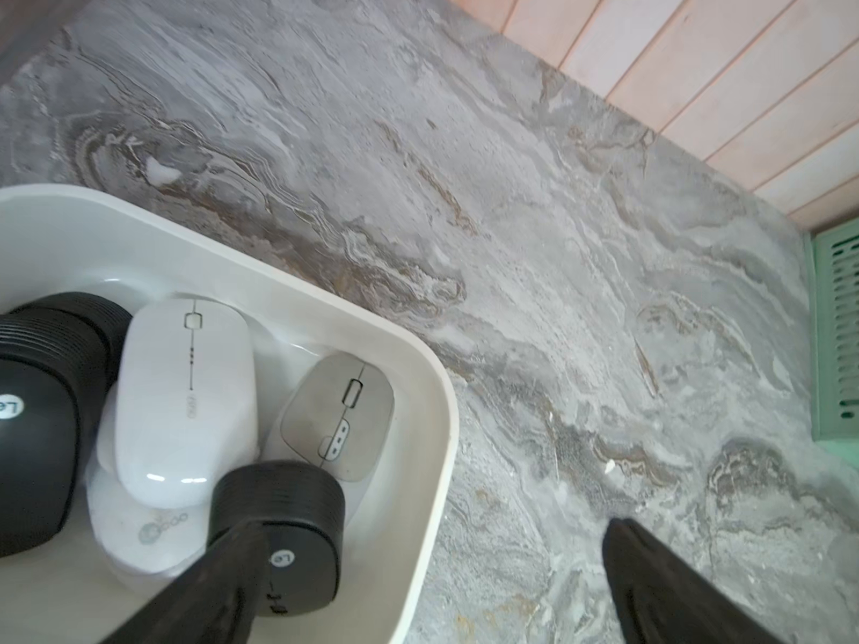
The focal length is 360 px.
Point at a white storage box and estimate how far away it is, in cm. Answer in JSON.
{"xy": [26, 242], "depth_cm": 18.8}
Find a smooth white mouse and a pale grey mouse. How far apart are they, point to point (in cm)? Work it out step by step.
Smooth white mouse: pixel (187, 385), depth ≈ 17.8 cm
Pale grey mouse: pixel (337, 417), depth ≈ 20.9 cm
Gap across the image ≈ 7.0 cm
Depth gap = 20.9 − 17.8 = 3.1 cm
Distance = √(gap across the image² + depth gap²) = √(7.0² + 3.1²) = 7.7 cm
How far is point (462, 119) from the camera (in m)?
0.334
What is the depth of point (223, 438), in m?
0.176
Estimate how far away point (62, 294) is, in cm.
19.7
